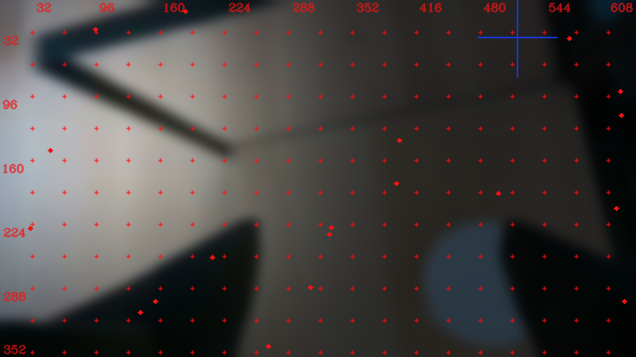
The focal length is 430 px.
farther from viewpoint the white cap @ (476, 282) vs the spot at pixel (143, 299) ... The white cap @ (476, 282).
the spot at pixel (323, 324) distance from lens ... 0.23 m.
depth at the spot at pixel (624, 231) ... 0.23 m.
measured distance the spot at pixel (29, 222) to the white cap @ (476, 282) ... 0.36 m.
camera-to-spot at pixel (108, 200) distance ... 0.34 m.
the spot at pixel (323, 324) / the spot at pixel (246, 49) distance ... 0.21 m.
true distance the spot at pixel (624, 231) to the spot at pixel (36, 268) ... 0.42 m.
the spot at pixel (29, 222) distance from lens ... 0.36 m.
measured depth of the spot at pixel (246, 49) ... 0.33 m.
